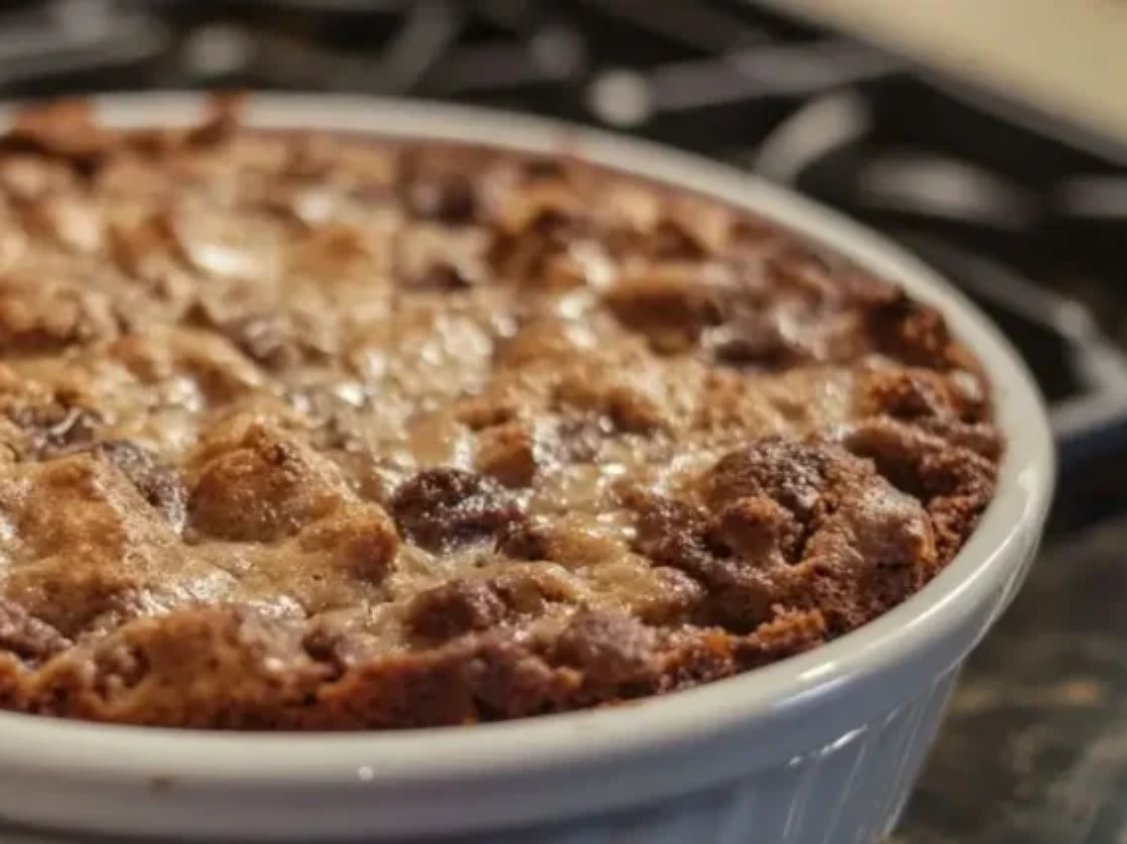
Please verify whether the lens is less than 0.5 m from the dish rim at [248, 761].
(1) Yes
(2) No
(1) Yes
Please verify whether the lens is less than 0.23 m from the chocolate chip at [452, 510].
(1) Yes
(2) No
(2) No
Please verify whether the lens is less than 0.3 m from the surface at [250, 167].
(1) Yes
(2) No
(2) No
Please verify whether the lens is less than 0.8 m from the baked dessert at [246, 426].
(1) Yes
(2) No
(1) Yes
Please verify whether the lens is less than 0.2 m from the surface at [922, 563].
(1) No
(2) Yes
(1) No
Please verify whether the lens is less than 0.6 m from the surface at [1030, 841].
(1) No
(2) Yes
(2) Yes
